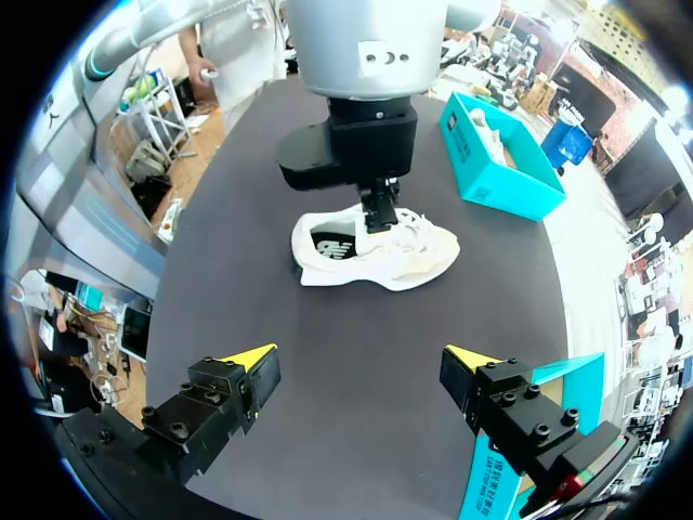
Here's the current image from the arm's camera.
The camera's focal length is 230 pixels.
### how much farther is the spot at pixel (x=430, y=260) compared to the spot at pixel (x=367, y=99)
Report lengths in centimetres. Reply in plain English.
The spot at pixel (x=430, y=260) is more remote from the camera than the spot at pixel (x=367, y=99) by 25.2 cm.

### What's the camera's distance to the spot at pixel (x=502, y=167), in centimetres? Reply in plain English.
The photo places the spot at pixel (x=502, y=167) at a depth of 38.0 cm.

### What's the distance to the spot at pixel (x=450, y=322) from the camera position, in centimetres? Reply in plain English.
In this image, the depth of the spot at pixel (x=450, y=322) is roughly 38.4 cm.

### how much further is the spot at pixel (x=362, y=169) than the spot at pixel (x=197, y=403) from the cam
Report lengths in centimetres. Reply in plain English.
Relative to the camera, the spot at pixel (x=362, y=169) is deeper than the spot at pixel (x=197, y=403) by 12.4 cm.

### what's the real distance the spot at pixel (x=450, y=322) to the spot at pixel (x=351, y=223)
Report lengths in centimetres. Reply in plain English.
A string stretched from the spot at pixel (x=450, y=322) to the spot at pixel (x=351, y=223) would measure 24.7 cm.

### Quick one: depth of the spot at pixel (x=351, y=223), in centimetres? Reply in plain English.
The photo places the spot at pixel (x=351, y=223) at a depth of 34.7 cm.

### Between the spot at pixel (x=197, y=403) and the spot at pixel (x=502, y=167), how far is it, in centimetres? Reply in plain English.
In the real scene, the spot at pixel (x=502, y=167) and the spot at pixel (x=197, y=403) are separated by 54.4 cm, point to point.

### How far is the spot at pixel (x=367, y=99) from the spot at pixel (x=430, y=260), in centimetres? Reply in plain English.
From the spot at pixel (x=367, y=99) to the spot at pixel (x=430, y=260) it is 28.8 cm.

